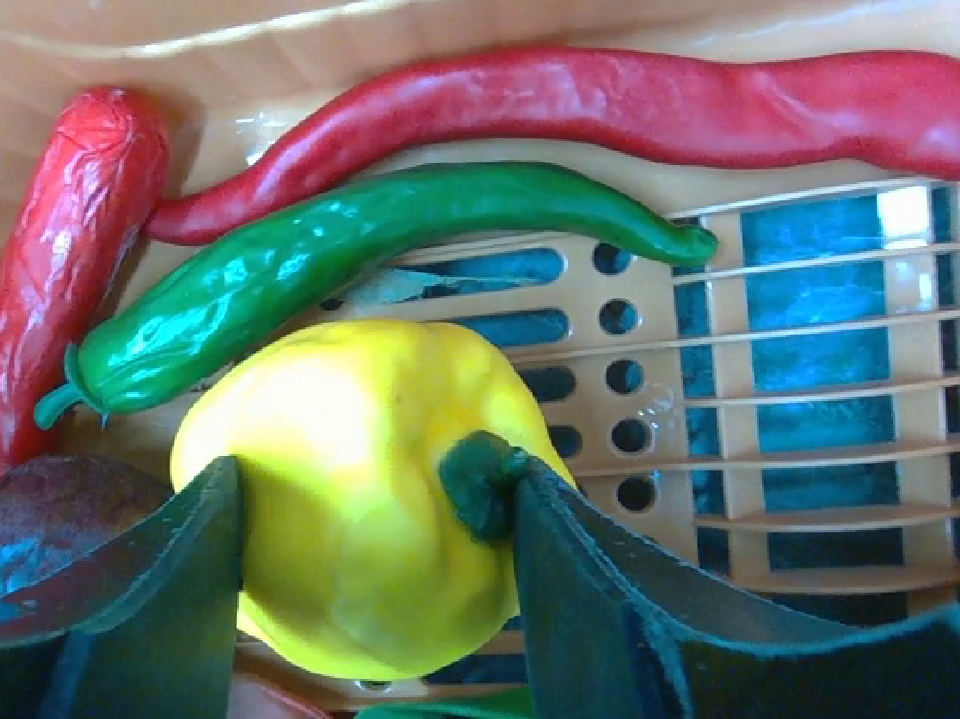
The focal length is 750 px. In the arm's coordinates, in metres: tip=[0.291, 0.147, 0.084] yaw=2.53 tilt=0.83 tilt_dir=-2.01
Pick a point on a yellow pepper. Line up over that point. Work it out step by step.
Yellow pepper: at (341, 411)
Spot straight below the gripper: (382, 471)
Gap right in the picture ≈ -0.002 m
Gap up in the picture ≈ 0.015 m
Picture right, in the arm's axes = (cos(yaw), sin(yaw)) = (cos(2.53), sin(2.53)) = (-0.819, 0.574)
Picture up, in the arm's axes = (-sin(yaw), cos(yaw)) = (-0.574, -0.819)
Move = gap right × picture right + gap up × picture up = -0.002 × (-0.819, 0.574) + 0.015 × (-0.574, -0.819) = (-0.007, -0.013) m
Goal = tip + move = (0.291, 0.147) + (-0.007, -0.013) = (0.284, 0.134) m
Distance to move = √((-0.007)² + (-0.013)²) = 0.015 m
Lined up before the move (within 0.02 m)? 0.015 < 0.02, so yes
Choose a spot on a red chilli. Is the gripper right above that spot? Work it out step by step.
Red chilli: at (97, 179)
Spot straight below the gripper: (382, 471)
Gap right in the picture ≈ -0.072 m
Gap up in the picture ≈ 0.064 m
Picture right, in the arm's axes = (cos(yaw), sin(yaw)) = (cos(2.53), sin(2.53)) = (-0.819, 0.574)
Picture up, in the arm's axes = (-sin(yaw), cos(yaw)) = (-0.574, -0.819)
Move = gap right × picture right + gap up × picture up = -0.072 × (-0.819, 0.574) + 0.064 × (-0.574, -0.819) = (0.022, -0.094) m
Goal = tip + move = (0.291, 0.147) + (0.022, -0.094) = (0.313, 0.053) m
Distance to move = √(0.022² + (-0.094)²) = 0.097 m
Lined up (within 0.02 m)? 0.097 ≥ 0.02, so no
